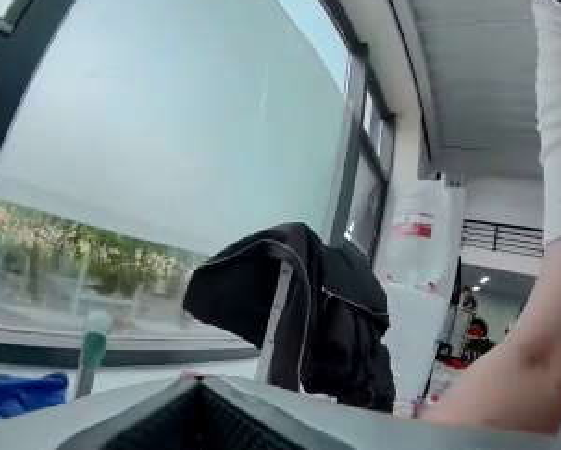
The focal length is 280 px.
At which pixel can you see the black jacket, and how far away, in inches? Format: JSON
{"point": [299, 306], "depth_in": 18.2}
